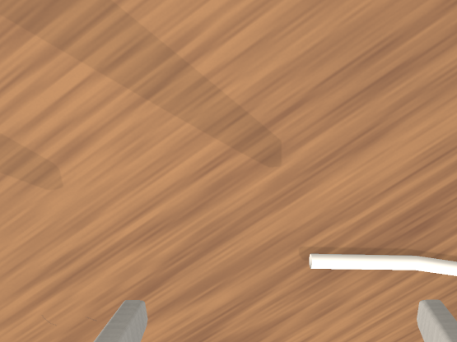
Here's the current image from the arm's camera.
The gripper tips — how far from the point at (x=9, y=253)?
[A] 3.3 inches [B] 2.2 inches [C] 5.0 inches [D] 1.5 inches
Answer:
C
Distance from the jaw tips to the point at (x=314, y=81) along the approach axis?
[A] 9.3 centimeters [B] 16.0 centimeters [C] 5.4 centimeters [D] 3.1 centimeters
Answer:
C
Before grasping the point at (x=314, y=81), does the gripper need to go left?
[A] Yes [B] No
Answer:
B
